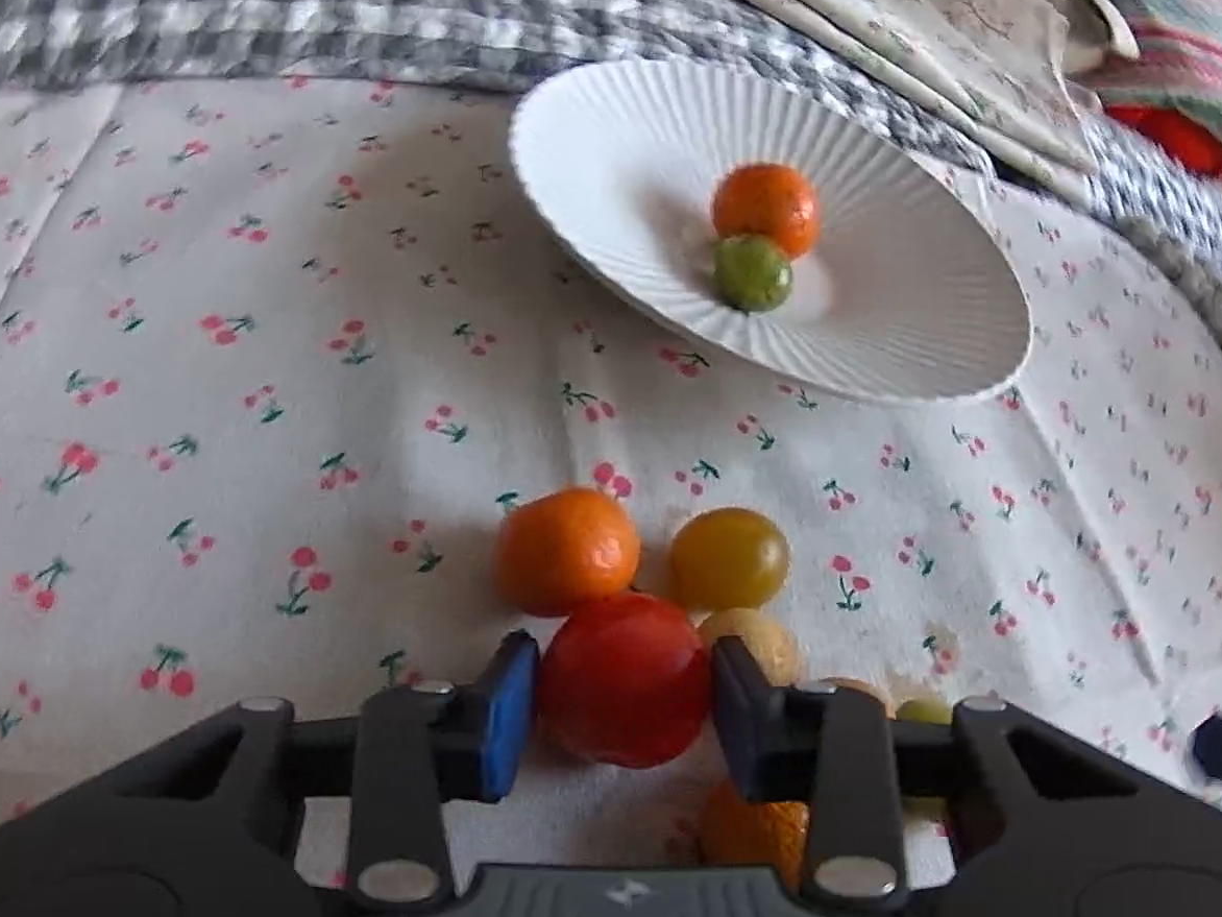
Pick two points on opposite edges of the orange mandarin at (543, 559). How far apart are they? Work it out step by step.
Real span: about 3.5 cm
Edges: (495, 579), (634, 525)
Apparent span = sqrt((634 - 495)^2 + (579 - 525)^2) = 149 px
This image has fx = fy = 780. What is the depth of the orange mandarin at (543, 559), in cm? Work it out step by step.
Depth = focal length * real span / apparent span = 780 * 3.5 / 149 = 18.3 cm
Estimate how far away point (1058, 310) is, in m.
0.375
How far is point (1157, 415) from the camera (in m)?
0.340
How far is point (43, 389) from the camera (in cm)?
18.3
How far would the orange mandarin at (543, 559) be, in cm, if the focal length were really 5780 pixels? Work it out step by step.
Depth = focal length * real span / apparent span = 5780 * 3.5 / 149 = 135.8 cm
